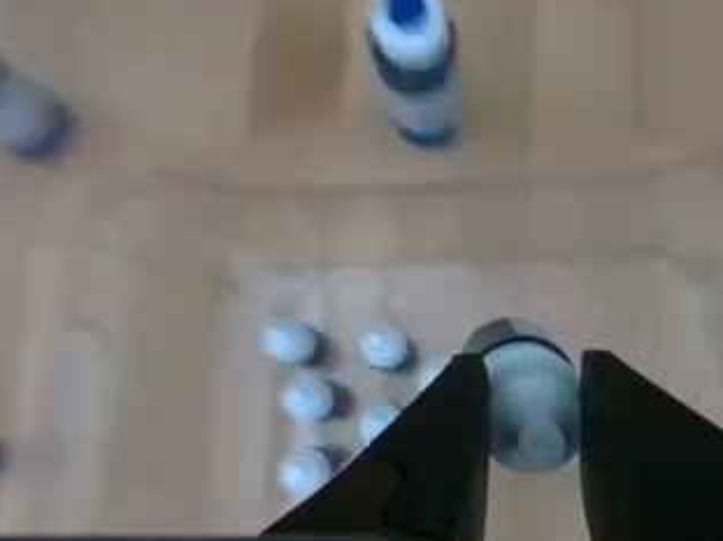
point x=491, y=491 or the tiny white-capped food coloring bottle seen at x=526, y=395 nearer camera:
tiny white-capped food coloring bottle seen at x=526, y=395
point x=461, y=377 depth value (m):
0.094
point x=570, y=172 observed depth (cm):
34.0
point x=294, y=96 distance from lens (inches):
14.8
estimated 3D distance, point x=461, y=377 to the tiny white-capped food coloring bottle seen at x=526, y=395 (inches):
0.5
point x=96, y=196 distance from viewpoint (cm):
38.2
